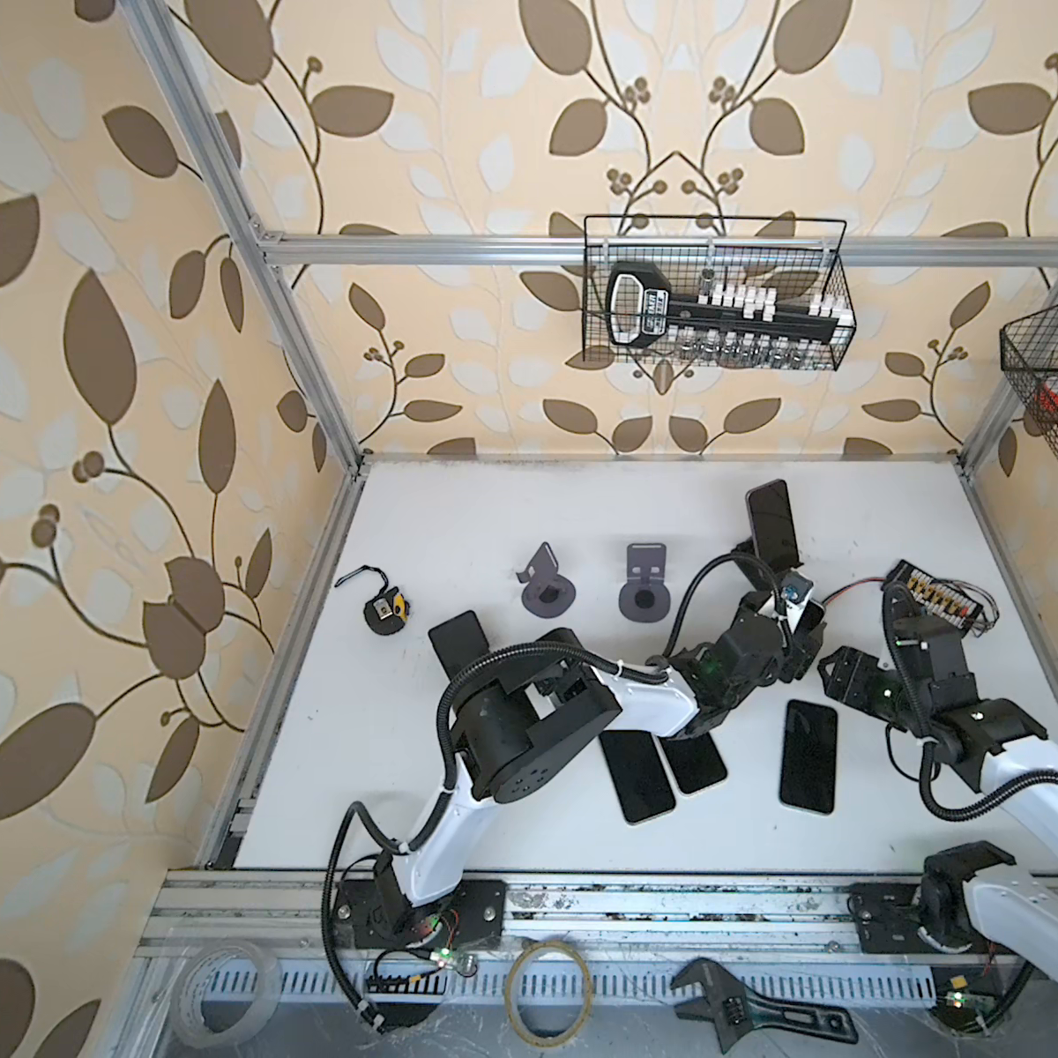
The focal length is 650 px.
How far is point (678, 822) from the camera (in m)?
0.829
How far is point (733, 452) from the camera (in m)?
1.248
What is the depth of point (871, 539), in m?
1.113
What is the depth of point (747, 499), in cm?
95.7
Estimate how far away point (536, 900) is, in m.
0.766
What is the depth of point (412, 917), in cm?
64.5
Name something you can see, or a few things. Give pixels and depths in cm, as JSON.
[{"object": "silver-edged black phone", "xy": [696, 763], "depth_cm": 85.5}, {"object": "dark phone on left stand", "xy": [632, 756], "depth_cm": 86.7}, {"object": "yellow black tape measure", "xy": [393, 608], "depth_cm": 98.8}, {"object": "black square phone stand", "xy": [459, 640], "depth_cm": 88.1}, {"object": "black circuit board with wires", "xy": [964, 601], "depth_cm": 101.2}]
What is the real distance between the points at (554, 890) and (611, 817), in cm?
10.9
